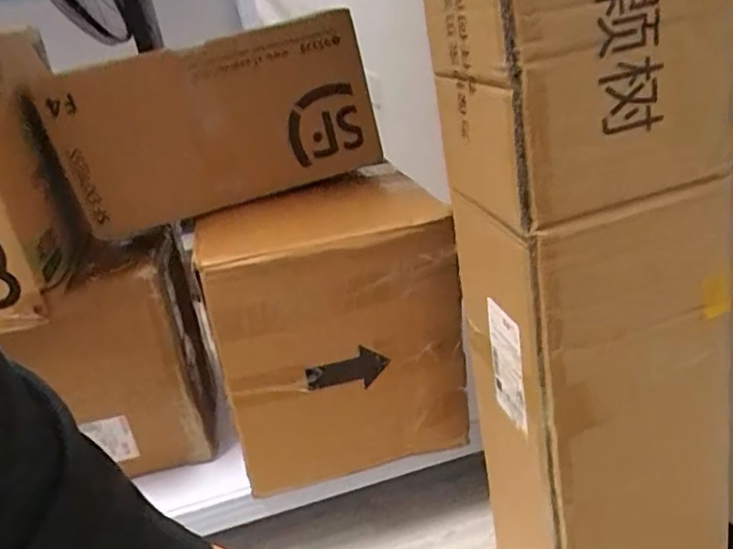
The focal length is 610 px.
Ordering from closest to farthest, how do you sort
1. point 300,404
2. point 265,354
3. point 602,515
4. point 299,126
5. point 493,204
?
point 493,204 → point 602,515 → point 265,354 → point 299,126 → point 300,404

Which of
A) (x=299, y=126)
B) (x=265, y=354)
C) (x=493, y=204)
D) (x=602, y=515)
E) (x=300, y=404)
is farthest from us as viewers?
(x=300, y=404)

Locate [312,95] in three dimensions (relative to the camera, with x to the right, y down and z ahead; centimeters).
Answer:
(-7.0, -23.7, 81.2)

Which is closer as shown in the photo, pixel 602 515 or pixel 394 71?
pixel 602 515

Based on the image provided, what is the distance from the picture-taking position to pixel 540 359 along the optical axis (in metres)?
0.513

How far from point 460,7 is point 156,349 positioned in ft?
1.889

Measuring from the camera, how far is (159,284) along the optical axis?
808mm

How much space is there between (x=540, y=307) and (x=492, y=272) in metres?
0.117

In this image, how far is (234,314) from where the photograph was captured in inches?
28.59

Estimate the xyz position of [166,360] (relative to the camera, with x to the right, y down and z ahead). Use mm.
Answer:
(-264, 113, 822)

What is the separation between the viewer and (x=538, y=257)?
1.567 feet

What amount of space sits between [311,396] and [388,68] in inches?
18.75

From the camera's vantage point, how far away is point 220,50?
80.0 cm

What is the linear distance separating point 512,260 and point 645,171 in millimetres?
127

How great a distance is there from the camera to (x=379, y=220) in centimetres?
73.1

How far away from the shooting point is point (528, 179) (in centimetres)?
43.8

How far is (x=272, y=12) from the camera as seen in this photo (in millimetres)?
2271

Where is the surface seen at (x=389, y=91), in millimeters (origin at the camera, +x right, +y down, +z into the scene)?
(31, -238, 792)

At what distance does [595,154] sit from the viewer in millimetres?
461

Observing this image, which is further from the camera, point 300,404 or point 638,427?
point 300,404

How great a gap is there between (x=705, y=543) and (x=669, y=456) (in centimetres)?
12.2

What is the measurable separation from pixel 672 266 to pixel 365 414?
0.502m

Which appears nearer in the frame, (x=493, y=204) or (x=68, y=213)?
(x=493, y=204)
